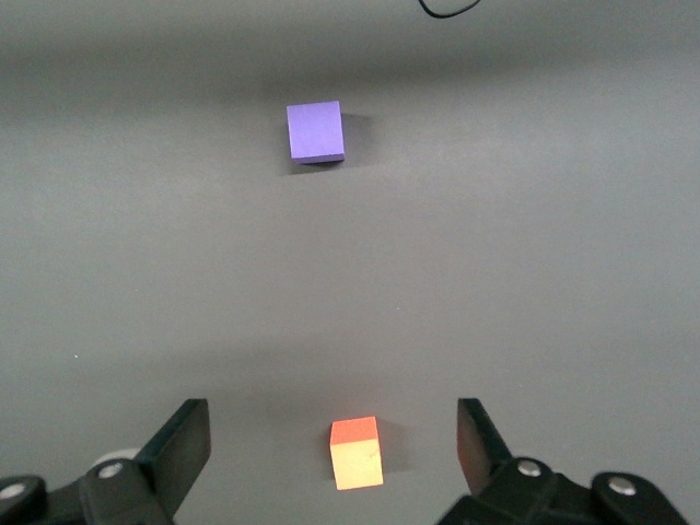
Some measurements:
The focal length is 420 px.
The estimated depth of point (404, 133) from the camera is 0.544m.
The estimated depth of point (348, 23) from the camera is 0.530m.
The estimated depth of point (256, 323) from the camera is 0.575m.
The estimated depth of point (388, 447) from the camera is 0.593m.
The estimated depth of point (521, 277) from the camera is 0.563m.
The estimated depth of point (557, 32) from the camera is 0.528m.
